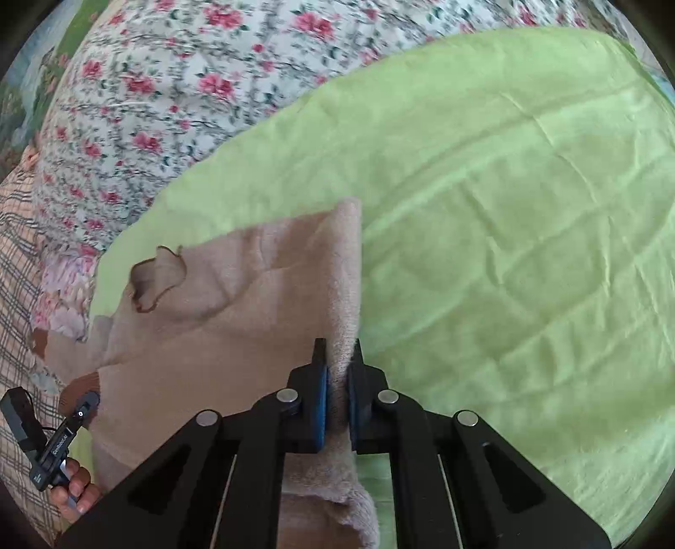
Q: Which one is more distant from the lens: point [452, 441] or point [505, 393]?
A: Point [505, 393].
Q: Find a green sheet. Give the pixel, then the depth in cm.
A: [506, 211], 12.5 cm
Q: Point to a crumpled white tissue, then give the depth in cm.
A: Not in the image.
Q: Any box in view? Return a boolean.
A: False
